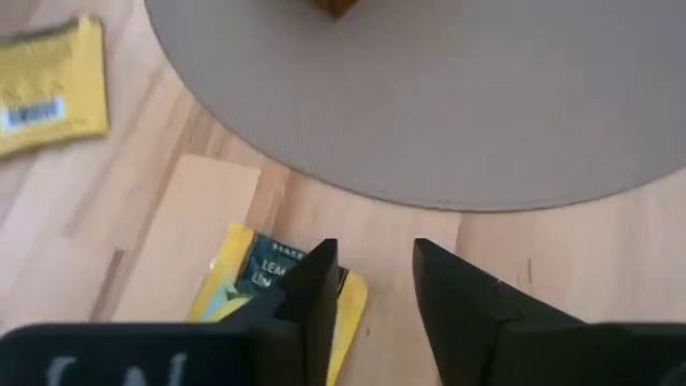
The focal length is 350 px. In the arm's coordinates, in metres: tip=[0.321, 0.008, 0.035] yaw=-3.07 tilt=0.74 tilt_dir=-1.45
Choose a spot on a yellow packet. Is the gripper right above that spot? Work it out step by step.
Yellow packet: pixel (54, 106)
Spot straight below the gripper: (374, 277)
Error right in the picture ~ -0.157 m
Error up in the picture ~ 0.083 m
Picture right, in the arm's axes = (cos(yaw), sin(yaw)) = (cos(-3.07), sin(-3.07)) = (-0.997, -0.072)
Picture up, in the arm's axes = (-sin(yaw), cos(yaw)) = (0.072, -0.997)
Move = error right * picture right + error up * picture up = -0.157 * (-0.997, -0.072) + 0.083 * (0.072, -0.997) = (0.163, -0.071) m
Goal = tip + move = (0.321, 0.008) + (0.163, -0.071) = (0.484, -0.063) m
Distance to move = sqrt(0.163**2 + (-0.071)**2) = 0.178 m
Lined up (within 0.02 m)? 0.178 >= 0.02, so no
